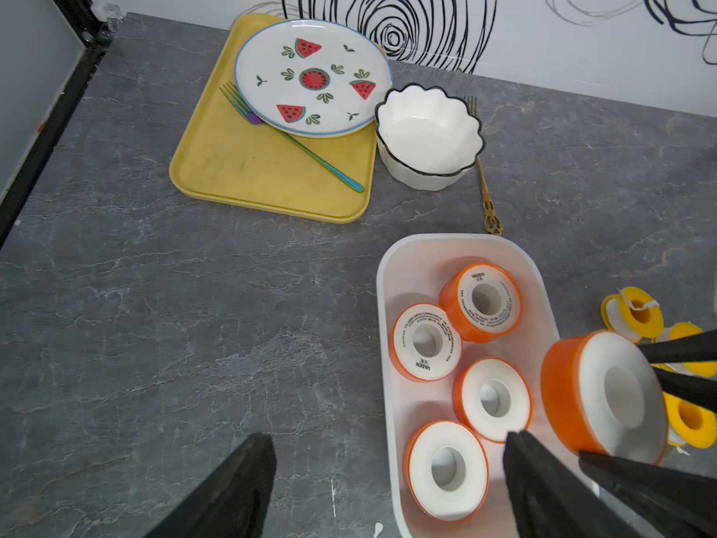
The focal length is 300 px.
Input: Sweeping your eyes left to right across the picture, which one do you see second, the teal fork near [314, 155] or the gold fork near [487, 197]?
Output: the gold fork
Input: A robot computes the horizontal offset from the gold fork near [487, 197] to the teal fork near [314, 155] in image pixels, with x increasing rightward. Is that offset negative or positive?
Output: negative
